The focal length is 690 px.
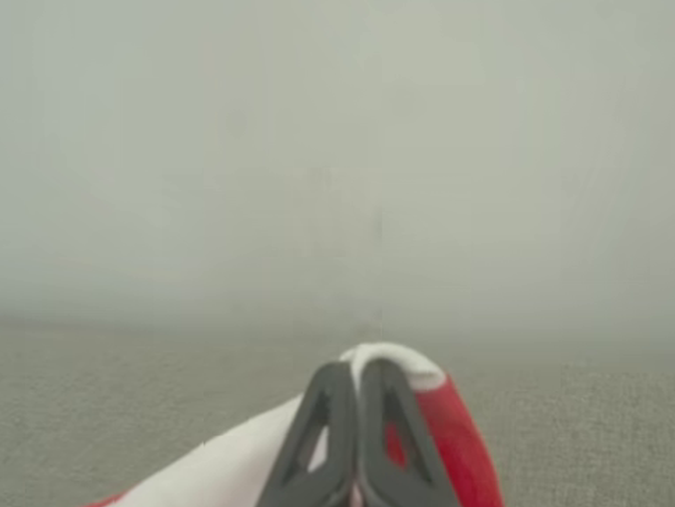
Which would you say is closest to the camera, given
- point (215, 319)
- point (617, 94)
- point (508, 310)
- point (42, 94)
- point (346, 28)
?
point (617, 94)

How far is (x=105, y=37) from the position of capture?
43.8cm

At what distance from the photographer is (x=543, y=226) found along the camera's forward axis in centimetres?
39.3

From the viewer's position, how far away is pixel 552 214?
0.387 metres

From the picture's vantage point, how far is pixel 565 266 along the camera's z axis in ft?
1.311

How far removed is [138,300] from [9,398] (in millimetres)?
177

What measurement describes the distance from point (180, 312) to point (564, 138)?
318 millimetres

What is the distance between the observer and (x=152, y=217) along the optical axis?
0.502 meters

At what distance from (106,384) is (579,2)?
30.4cm

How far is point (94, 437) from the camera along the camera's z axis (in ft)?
1.080

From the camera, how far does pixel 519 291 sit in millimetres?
420

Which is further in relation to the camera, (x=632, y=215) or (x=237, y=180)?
(x=237, y=180)

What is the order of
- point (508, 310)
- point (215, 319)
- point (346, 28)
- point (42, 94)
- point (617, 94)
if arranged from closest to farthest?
point (617, 94) < point (346, 28) < point (508, 310) < point (42, 94) < point (215, 319)

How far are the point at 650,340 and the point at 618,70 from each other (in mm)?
163

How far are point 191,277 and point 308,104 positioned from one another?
17.5 centimetres

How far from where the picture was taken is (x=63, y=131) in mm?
490

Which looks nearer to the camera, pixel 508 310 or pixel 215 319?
pixel 508 310

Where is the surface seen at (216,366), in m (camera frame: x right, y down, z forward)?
(-0.064, 0.061, 0.367)

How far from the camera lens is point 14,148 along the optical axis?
0.516 metres

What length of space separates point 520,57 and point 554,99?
2.7 cm

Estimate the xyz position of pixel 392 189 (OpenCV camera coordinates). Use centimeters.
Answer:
(3.4, -3.8, 41.8)

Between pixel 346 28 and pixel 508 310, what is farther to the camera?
pixel 508 310

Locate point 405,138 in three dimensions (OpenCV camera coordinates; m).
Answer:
(0.039, -0.063, 0.398)
